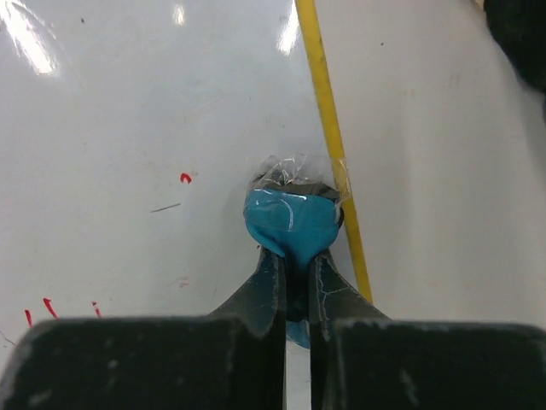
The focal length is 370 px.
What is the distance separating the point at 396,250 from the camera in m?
0.293

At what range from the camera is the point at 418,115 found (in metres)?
0.336

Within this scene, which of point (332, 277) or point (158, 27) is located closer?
point (332, 277)

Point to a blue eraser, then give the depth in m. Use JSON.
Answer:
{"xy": [293, 218], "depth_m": 0.120}

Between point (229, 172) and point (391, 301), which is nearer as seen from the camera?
point (391, 301)

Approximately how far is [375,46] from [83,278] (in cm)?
34.3

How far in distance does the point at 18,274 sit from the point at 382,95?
1.152 feet

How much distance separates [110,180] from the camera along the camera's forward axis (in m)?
0.337

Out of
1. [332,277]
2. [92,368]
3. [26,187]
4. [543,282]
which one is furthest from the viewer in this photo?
[26,187]

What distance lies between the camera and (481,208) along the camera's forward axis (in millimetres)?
299

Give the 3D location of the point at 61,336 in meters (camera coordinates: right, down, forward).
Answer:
(-0.020, 0.012, 0.036)

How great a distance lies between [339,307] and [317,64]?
0.328 metres

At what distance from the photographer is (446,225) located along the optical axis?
297 millimetres

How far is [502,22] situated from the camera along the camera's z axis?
33.2 centimetres

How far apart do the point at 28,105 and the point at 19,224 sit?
0.122 metres

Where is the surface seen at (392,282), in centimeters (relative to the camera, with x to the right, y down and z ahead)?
(9.4, 6.1, 28.4)

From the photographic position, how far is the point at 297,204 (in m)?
0.120

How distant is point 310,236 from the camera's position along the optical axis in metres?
0.120
